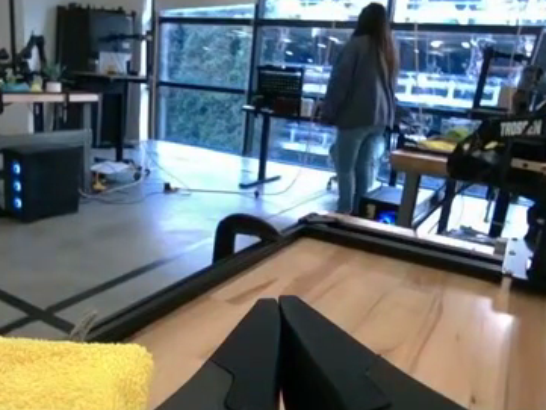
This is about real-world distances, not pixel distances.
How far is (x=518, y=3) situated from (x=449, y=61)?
0.600 m

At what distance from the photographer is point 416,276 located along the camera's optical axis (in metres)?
0.701

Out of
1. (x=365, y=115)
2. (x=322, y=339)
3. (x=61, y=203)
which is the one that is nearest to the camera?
(x=322, y=339)

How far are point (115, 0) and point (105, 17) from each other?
387 millimetres

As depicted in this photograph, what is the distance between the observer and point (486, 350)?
51.5 centimetres

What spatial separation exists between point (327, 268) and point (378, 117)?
255.2 centimetres

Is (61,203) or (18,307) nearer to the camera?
(18,307)

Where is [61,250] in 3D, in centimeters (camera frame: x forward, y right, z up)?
(281.5, -126.7, -27.0)

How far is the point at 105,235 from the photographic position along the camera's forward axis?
3162 millimetres

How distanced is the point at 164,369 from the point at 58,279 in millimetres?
2292

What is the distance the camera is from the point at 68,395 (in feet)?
0.666

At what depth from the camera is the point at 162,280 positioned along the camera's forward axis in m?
2.575

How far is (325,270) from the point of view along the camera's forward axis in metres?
0.690

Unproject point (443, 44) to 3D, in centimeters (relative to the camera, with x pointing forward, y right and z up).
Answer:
(417.1, 137.1, 129.3)

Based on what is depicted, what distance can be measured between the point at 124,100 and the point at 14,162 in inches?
66.34

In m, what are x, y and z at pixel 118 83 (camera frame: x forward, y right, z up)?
(4.488, -1.434, 1.118)

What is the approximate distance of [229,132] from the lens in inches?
204.16

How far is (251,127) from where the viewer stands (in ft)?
16.814

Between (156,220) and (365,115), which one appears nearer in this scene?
(365,115)

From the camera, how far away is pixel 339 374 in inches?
2.70

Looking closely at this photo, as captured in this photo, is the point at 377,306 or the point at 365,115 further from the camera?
the point at 365,115

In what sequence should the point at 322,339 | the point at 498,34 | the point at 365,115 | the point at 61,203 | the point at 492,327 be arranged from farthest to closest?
the point at 498,34, the point at 61,203, the point at 365,115, the point at 492,327, the point at 322,339

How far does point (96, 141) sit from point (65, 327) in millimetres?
2966
